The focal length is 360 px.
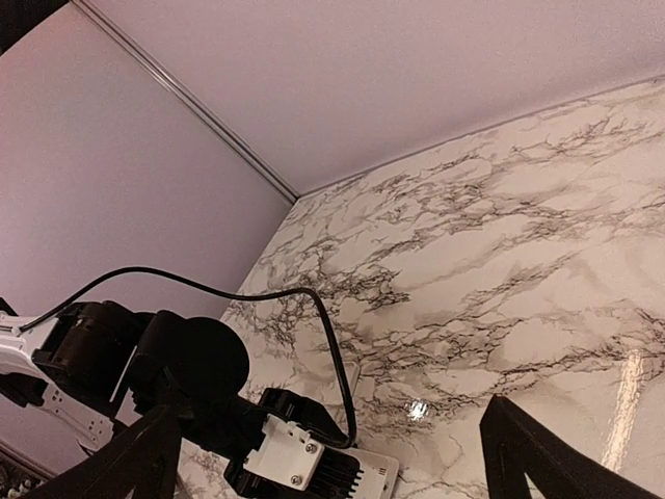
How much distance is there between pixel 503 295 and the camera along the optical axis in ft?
1.04

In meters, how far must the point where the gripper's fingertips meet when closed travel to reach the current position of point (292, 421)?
0.19

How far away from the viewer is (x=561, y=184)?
0.34m

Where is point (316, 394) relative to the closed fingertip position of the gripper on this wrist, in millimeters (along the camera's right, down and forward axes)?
(-12, 131, 324)

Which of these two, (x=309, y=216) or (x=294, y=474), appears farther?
(x=309, y=216)

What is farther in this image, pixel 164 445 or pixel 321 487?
pixel 321 487

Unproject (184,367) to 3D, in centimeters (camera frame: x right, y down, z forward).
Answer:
(-8.1, 7.0, 19.0)

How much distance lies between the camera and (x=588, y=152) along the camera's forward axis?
1.088ft

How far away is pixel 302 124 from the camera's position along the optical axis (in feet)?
2.62

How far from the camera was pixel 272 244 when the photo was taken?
900 mm

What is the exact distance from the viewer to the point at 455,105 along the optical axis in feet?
1.84

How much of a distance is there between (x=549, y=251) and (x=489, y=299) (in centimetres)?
7.8

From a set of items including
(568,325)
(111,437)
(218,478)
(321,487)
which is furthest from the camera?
(111,437)

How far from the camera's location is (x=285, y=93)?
29.26 inches

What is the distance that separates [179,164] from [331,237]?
49.4 cm

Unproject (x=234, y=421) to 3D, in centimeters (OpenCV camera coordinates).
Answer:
(-7.0, 13.5, 25.0)

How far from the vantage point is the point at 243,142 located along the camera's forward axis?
3.200 ft

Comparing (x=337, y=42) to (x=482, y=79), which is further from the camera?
(x=337, y=42)

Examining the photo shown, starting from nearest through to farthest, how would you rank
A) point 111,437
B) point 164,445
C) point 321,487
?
point 164,445 → point 321,487 → point 111,437

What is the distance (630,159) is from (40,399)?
0.77 m

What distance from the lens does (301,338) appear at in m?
0.53

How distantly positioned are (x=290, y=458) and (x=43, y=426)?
0.80m

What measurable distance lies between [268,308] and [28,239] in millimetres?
594

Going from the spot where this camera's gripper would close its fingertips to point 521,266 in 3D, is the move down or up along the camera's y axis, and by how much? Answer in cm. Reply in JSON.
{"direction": "up", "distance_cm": 3.2}

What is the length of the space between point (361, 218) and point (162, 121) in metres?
0.62

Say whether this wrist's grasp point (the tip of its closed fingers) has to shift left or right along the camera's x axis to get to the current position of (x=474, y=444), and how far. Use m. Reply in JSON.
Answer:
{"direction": "right", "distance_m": 0.118}

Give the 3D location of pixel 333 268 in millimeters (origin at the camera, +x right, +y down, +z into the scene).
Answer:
(14, 36, 596)
